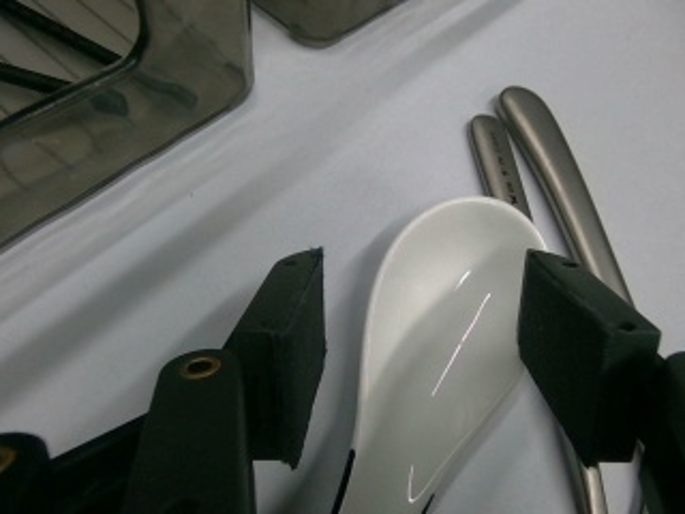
- How far does the spot at (238, 260) lie from the point of view of this shot? [metres] Round it. Return JSON.
- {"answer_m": 0.12}
- Tell me the distance from the viewpoint to the spot at (371, 178). [metres] Round it. Return JSON.
- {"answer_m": 0.14}
- Is distance camera to the spot at (114, 114) smaller than 0.049 m? Return JSON.
- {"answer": false}
